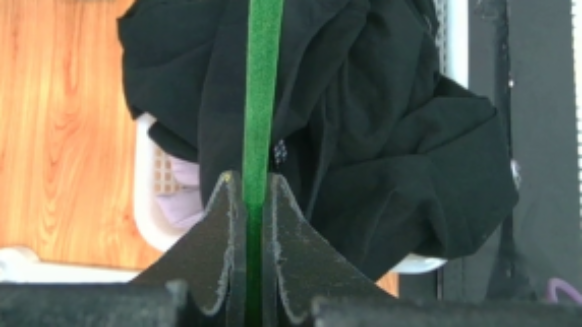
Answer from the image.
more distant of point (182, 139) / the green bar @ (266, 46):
Point (182, 139)
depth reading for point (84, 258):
56.7 cm
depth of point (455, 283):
49.8 cm
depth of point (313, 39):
37.0 cm
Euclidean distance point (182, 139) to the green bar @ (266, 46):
32.3 cm
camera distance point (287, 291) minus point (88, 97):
-50.4 cm
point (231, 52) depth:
39.5 cm
